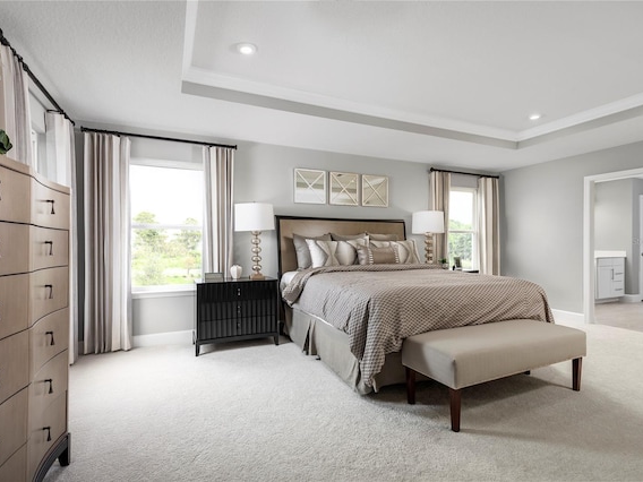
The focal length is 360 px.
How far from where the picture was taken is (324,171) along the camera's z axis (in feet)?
15.6

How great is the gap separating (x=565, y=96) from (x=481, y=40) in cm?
164

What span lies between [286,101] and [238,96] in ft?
1.53

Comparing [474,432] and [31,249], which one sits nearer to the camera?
[31,249]

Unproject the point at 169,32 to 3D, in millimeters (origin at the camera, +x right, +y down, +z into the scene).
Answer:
(-916, -1255, 2121)

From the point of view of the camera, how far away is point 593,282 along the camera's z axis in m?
4.98

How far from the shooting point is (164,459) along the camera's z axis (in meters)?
1.82

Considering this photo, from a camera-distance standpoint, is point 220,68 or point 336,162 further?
point 336,162

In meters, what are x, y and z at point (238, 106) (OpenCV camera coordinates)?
(-0.76, -1.22, 3.23)

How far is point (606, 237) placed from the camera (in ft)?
23.4

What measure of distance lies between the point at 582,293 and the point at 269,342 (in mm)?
4348

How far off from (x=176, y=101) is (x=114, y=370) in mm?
2409

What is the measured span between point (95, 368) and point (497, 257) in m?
5.76

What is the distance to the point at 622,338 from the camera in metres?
4.11

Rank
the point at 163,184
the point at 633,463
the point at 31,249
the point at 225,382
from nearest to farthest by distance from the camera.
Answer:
1. the point at 31,249
2. the point at 633,463
3. the point at 225,382
4. the point at 163,184

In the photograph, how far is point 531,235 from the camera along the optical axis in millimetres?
5766

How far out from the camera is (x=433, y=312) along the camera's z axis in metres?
2.52

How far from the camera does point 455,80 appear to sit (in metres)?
3.19

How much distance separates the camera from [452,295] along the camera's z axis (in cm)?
263

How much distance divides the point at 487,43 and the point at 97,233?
378 centimetres

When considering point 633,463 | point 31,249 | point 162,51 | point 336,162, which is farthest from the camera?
point 336,162

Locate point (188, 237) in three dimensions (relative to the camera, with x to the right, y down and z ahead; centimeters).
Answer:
(-155, -5, 411)
